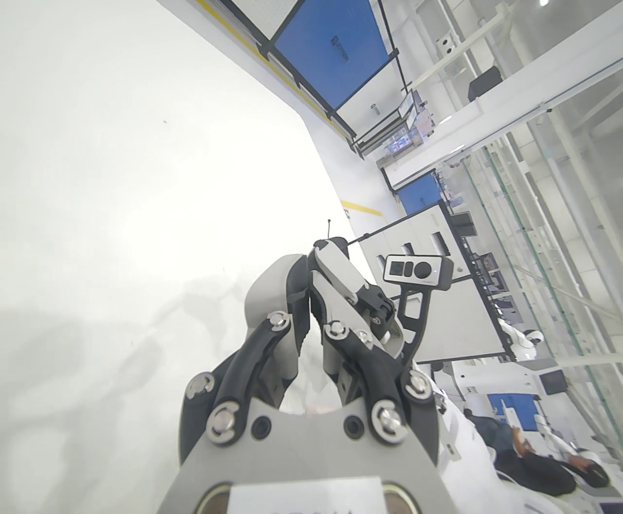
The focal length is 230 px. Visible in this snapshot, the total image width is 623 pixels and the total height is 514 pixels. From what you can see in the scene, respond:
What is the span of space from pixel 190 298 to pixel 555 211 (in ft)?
18.29

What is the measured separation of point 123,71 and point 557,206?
559.5cm

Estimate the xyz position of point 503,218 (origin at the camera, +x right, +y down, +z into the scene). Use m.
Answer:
(3.569, -0.976, 3.974)

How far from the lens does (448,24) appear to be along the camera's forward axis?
3340mm

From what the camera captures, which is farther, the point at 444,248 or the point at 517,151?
the point at 517,151

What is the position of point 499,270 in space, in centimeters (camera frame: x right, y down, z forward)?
(346.4, -2.2, 395.2)

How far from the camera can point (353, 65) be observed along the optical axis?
7.415 feet

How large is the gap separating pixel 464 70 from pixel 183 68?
5448 millimetres

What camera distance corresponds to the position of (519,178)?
3804 millimetres

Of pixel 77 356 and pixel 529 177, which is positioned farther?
pixel 529 177

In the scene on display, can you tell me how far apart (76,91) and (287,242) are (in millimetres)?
254

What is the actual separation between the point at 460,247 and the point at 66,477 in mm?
1078

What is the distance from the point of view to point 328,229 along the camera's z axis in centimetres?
44.4

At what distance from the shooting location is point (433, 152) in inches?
139.37

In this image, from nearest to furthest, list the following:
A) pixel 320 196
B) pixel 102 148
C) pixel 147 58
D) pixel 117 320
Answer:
pixel 117 320
pixel 102 148
pixel 147 58
pixel 320 196

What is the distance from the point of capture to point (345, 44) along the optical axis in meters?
2.01

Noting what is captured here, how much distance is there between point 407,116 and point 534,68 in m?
1.55

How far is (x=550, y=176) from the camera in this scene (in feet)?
11.68

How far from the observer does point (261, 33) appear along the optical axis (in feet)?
5.52

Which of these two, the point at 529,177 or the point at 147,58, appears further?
the point at 529,177

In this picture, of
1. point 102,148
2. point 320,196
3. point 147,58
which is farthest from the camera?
point 320,196

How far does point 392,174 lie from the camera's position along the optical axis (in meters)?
4.00

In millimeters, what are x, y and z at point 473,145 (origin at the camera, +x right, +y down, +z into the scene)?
(2473, -1902, 3256)
